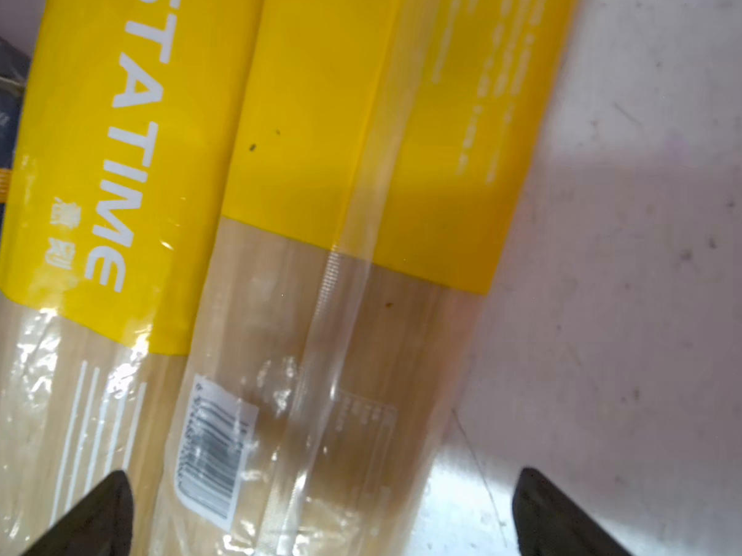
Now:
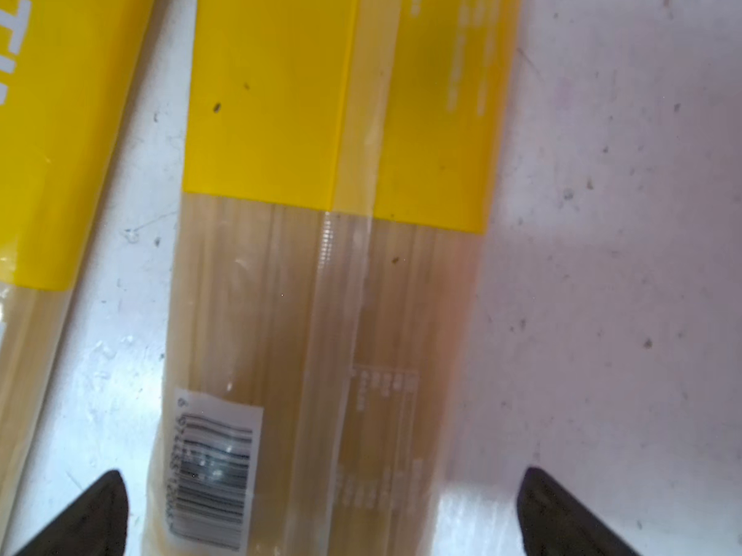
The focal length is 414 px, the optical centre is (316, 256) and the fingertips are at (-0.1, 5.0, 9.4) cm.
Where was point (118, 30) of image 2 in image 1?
[223, 136]
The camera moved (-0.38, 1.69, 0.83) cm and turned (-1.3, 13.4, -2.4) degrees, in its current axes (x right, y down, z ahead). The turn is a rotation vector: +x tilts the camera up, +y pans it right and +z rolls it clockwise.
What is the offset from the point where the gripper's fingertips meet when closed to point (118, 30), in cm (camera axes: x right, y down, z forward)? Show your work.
Match in image 1: (223, 136)
Lens distortion: small
Corrected for the turn = (223, 136) rotated by (1.3, -13.4, 2.4) degrees = (118, 109)
Disparity in y = 109 - 30 = 79 px
Pixels from centre = 109 - 256 = -147 px
Depth = (focal length * move down - pixels from centre * move ahead) / disparity = (414 * 1.69 - (-147) * 0.83) / 79 = (699.66 - (-122.01)) / 79 = 821.67 / 79 = 10.4 cm
Right of the camera: about -5.0 cm
Down from the camera: about -5.3 cm
From the fingertips = (right, down, depth) - fingertips = (-5.0, -5.3, 10.4) - (-0.1, 5.0, 9.4) = (-4.9, -10.3, 1.0) cm
Between the fingers? no
